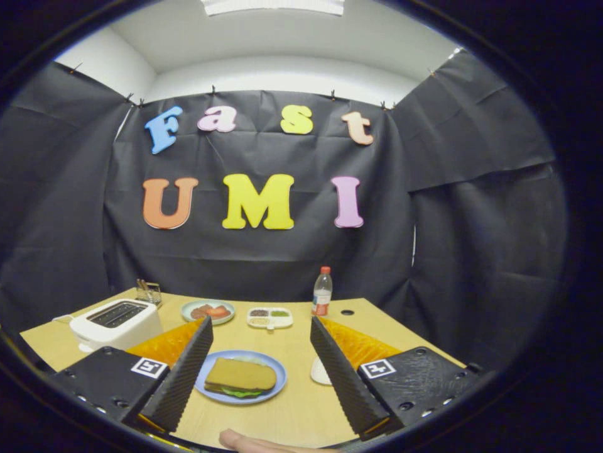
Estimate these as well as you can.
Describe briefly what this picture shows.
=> A two-jawed gripper reaches over a wooden table with food on plates, a toaster and a bottle, in front of black curtains decorated with colourful letters.
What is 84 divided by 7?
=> 84 divided by 7 is 12.
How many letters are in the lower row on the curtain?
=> There are three letters in the lower row.
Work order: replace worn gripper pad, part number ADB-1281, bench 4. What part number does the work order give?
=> ADB-1281
Find out if the white divided tray at (270, 317) is farther than 0.3 m from the camera
=> Yep.
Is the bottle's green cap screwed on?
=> The cap on the bottle is red, not green.
Tell me the distance from the camera to the white toaster at (117, 323). A rough figure will do.
=> 0.20 m.
